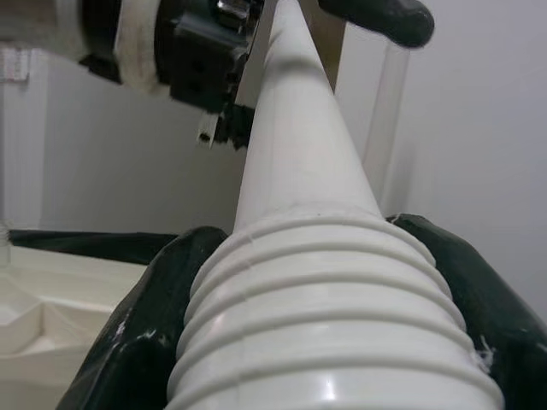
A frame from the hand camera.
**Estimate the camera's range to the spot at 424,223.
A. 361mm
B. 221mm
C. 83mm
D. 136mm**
C. 83mm

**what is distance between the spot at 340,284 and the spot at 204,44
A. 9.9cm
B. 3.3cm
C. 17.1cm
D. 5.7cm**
A. 9.9cm

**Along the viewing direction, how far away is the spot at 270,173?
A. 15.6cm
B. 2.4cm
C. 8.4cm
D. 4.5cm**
C. 8.4cm

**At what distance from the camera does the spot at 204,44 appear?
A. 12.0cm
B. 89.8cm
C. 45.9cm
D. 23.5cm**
A. 12.0cm

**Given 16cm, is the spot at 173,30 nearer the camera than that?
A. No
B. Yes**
B. Yes

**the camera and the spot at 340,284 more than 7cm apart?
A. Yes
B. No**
B. No

